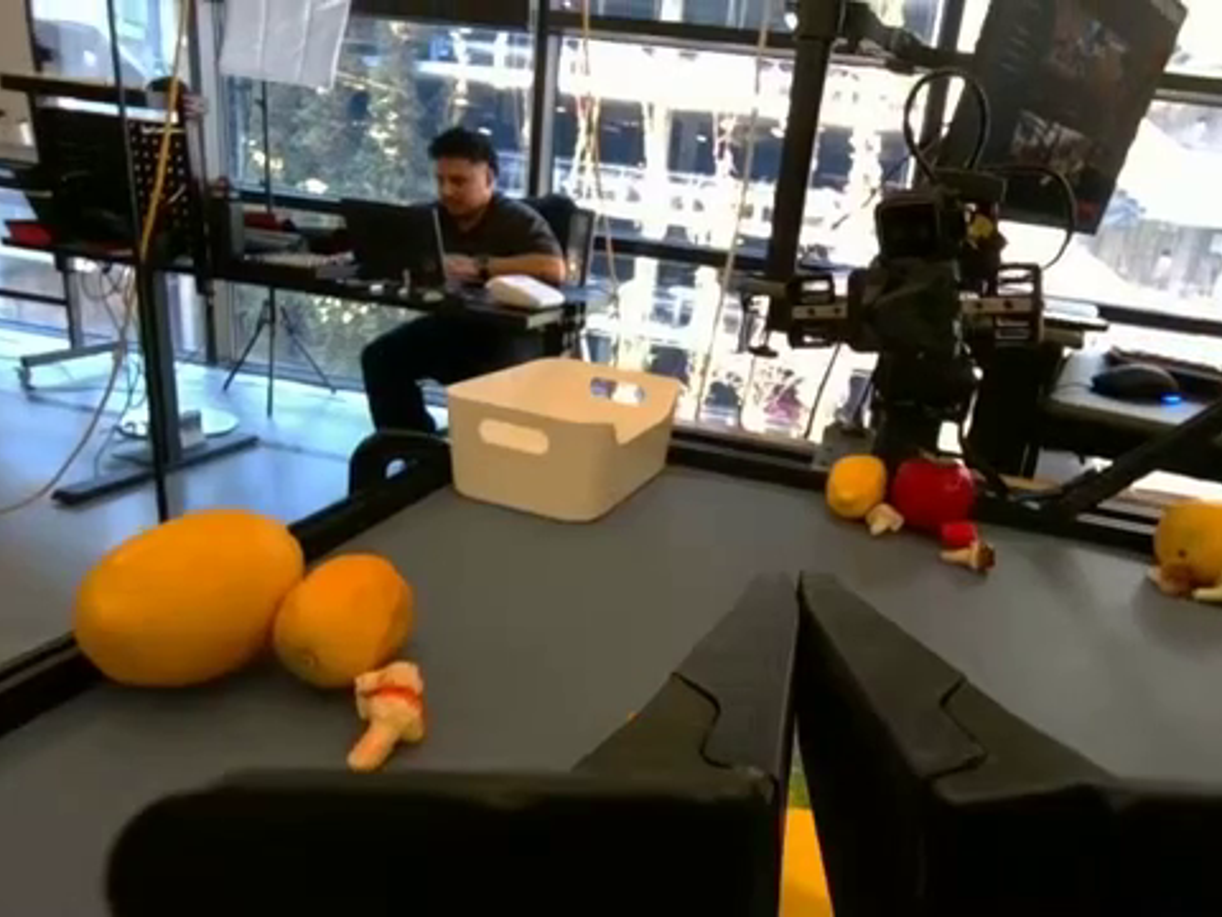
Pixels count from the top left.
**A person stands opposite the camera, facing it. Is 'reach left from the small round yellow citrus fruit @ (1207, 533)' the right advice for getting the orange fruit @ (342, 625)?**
no

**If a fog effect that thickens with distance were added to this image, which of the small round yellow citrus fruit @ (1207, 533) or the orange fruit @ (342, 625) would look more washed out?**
the small round yellow citrus fruit

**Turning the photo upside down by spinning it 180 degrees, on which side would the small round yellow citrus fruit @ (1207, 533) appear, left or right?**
left

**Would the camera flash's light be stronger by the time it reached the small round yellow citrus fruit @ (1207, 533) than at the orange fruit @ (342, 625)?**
no

